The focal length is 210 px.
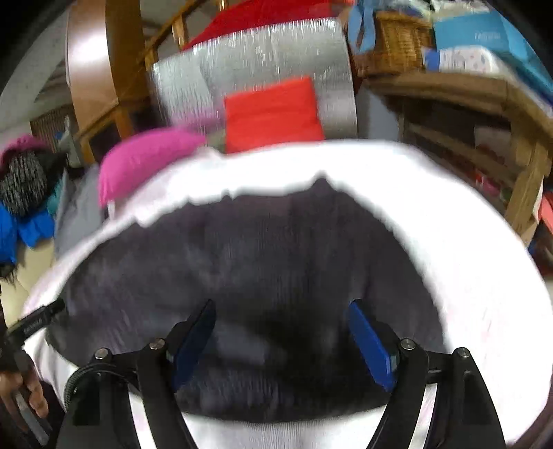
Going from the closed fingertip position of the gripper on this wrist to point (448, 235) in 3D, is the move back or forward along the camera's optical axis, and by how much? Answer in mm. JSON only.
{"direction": "forward", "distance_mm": 95}

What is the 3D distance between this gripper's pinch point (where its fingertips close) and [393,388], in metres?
0.087

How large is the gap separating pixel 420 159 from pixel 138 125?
122.0 cm

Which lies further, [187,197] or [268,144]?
[268,144]

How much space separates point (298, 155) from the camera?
57.6 centimetres

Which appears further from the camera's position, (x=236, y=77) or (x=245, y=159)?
(x=236, y=77)

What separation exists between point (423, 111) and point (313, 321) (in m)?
1.070

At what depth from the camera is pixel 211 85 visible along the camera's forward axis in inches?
30.09

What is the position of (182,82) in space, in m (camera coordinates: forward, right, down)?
(0.740, -0.477, -0.802)

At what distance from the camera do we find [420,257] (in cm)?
21.0

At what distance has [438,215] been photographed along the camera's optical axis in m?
0.260

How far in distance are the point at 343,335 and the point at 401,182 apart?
344 millimetres

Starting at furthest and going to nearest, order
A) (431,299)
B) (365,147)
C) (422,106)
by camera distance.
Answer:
(422,106) > (365,147) > (431,299)

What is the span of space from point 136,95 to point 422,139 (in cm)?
143.7

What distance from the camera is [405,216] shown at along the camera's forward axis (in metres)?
0.275

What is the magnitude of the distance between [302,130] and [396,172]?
452 mm

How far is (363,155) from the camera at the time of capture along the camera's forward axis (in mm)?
504

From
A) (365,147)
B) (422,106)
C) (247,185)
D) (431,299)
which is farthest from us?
(422,106)

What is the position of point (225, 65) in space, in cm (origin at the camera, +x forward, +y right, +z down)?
(69.6, -24.5, -82.3)

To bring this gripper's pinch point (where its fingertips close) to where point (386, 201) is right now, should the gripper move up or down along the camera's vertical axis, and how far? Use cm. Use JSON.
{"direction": "up", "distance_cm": 10.7}

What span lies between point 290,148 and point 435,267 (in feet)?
1.871

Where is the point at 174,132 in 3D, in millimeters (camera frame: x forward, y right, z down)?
(582, -354, -377)

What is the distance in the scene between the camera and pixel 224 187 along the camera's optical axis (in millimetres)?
500

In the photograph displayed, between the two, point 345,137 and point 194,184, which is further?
point 345,137

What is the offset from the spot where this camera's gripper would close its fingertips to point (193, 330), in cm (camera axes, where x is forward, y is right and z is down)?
(-4.3, -4.1, 0.3)

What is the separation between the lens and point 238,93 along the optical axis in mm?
783

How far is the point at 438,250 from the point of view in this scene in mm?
211
